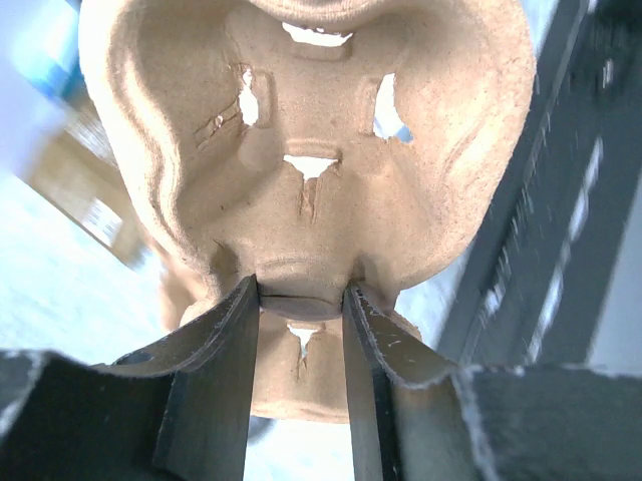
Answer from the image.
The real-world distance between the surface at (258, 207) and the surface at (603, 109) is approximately 52.3 cm.
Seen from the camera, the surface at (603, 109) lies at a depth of 47.7 cm.
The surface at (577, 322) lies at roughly 44.3 cm from the camera.
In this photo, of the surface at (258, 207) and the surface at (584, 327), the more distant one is the surface at (584, 327).
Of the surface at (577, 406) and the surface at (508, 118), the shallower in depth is the surface at (577, 406).
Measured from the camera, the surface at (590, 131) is 47.6 cm away.
